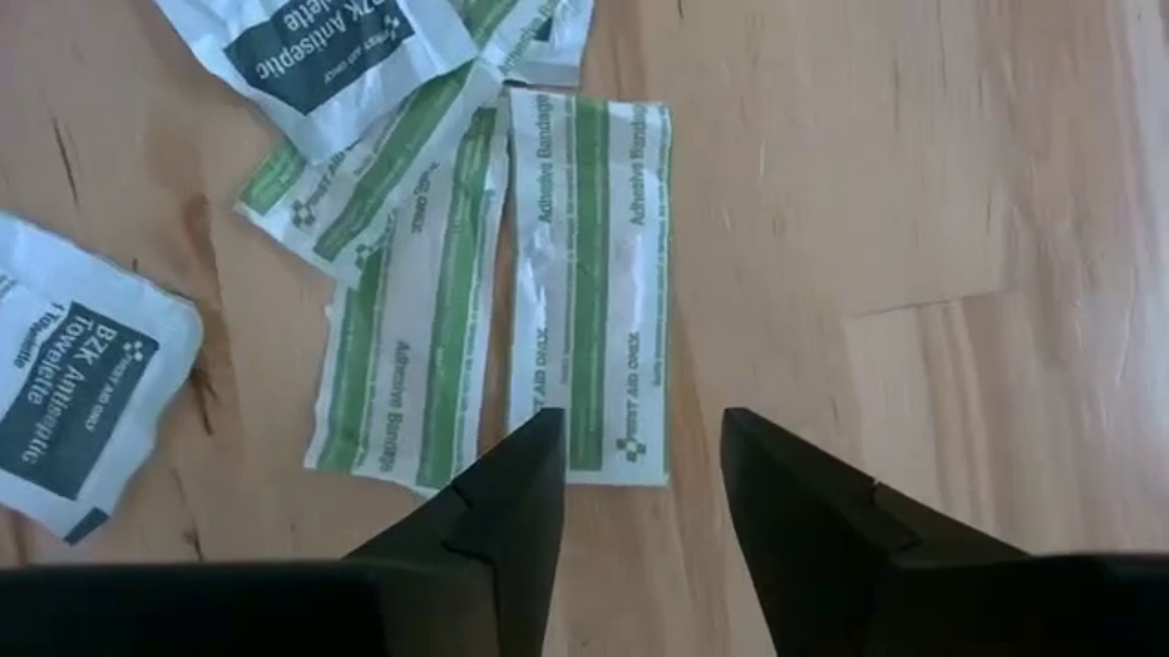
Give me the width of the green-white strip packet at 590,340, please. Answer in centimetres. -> Roughly 3.2 centimetres.
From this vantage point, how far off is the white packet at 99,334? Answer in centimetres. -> It's roughly 12.1 centimetres from the lens.
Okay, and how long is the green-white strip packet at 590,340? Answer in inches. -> It measures roughly 3.2 inches.
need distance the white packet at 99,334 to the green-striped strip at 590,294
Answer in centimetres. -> Around 10.2 centimetres, point to point.
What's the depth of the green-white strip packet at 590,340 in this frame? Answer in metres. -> I'd estimate 0.126 metres.
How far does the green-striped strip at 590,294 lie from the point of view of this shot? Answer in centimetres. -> Roughly 12.7 centimetres.
